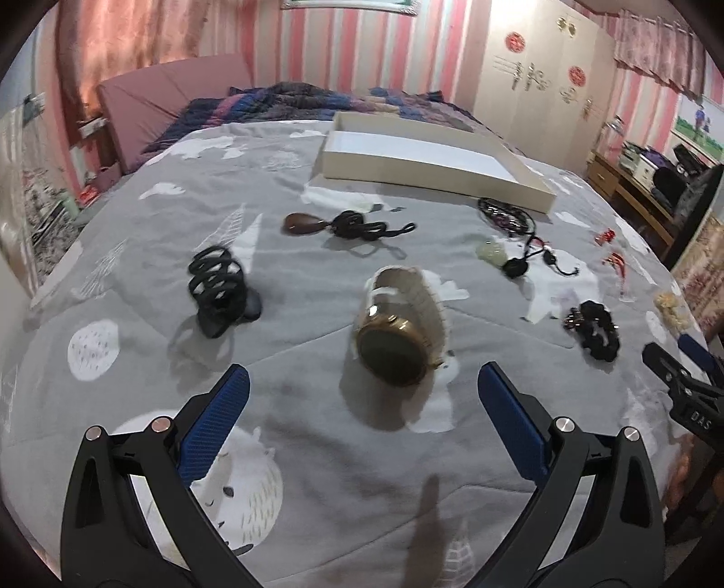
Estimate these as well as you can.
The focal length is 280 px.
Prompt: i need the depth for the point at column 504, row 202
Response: about 0.325 m

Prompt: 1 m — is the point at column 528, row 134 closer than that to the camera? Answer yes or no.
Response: no

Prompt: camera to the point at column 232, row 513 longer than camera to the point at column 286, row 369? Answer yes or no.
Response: no

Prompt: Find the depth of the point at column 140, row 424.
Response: about 0.110 m

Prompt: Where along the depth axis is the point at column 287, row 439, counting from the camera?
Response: about 0.125 m

